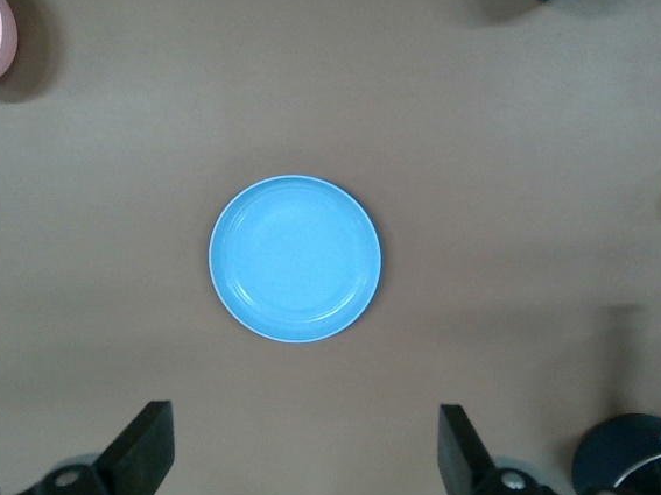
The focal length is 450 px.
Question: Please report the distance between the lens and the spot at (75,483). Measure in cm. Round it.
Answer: 10 cm

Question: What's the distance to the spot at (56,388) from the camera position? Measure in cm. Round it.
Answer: 59 cm

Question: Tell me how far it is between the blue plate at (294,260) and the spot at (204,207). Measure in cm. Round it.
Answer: 12 cm

